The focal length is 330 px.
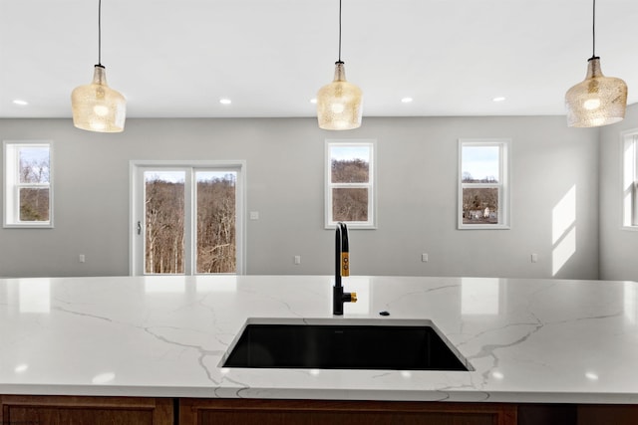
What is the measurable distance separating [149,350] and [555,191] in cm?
546

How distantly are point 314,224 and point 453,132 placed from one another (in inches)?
94.4

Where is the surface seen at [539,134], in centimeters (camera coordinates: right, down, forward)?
(314, -111, 471)

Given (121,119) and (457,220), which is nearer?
(121,119)

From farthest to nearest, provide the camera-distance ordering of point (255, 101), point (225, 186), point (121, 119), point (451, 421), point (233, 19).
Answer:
point (225, 186) > point (255, 101) > point (233, 19) > point (121, 119) > point (451, 421)

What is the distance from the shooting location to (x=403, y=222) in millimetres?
4824

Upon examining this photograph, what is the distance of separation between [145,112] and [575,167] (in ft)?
19.9

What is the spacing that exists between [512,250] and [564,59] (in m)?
2.68

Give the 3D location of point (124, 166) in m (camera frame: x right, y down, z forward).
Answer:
(-2.84, -0.67, 4.82)

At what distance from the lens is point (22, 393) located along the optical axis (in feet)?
2.24

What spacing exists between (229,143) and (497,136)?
3.87 m

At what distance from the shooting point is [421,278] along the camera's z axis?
5.77 ft

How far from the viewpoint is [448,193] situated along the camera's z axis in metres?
4.79

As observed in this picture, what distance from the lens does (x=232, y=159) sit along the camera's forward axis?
4.83 metres

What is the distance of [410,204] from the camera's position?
4.81 metres

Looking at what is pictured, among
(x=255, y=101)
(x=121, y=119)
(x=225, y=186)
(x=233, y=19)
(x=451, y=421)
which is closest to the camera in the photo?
(x=451, y=421)

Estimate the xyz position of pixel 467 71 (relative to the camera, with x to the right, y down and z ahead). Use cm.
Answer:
(145, -139, 325)

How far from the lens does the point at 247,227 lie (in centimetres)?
484

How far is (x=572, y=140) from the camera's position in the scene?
4672mm

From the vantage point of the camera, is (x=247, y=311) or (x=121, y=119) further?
(x=121, y=119)

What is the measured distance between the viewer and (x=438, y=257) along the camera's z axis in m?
4.81

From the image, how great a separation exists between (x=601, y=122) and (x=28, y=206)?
21.7 feet

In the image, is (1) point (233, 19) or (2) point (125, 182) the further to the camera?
(2) point (125, 182)
